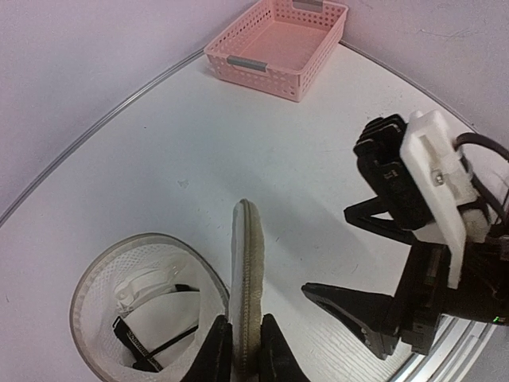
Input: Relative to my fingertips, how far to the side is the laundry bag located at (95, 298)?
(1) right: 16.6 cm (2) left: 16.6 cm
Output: 2
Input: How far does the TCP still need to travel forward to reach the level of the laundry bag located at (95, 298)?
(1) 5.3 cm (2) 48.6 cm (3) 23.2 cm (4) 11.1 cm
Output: 4
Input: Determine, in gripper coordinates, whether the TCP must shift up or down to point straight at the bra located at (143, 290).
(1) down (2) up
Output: 1
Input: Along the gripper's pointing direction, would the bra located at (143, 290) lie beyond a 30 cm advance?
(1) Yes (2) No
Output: 2
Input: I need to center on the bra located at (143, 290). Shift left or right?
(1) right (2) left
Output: 2
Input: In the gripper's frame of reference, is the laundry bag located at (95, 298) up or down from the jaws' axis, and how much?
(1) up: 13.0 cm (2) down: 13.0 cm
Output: 2
